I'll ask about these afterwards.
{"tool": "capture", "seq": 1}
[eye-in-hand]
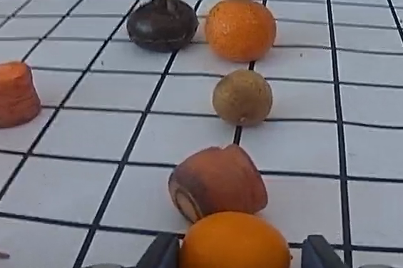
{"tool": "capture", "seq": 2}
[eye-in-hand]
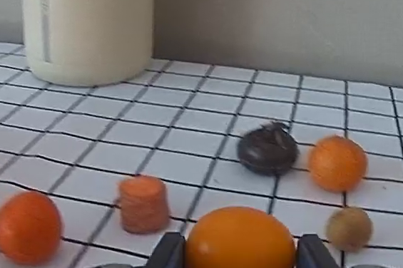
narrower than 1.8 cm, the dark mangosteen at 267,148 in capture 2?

Nope.

